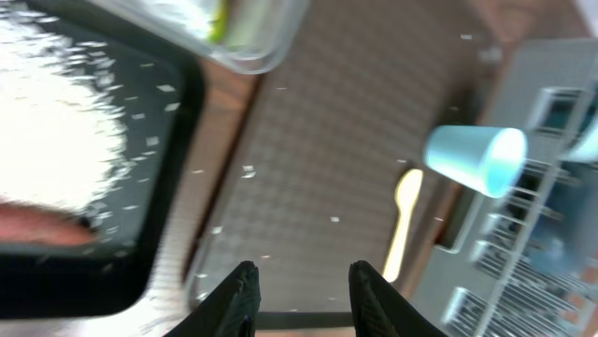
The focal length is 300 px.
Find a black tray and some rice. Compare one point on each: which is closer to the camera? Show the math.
Black tray: at (79, 281), depth ≈ 22.1 cm
Rice: at (65, 164), depth ≈ 19.9 cm
Compare the depths: 19.9 < 22.1
Closer to the camera: rice
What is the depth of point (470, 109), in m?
0.405
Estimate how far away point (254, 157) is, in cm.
26.9
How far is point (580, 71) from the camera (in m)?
0.361
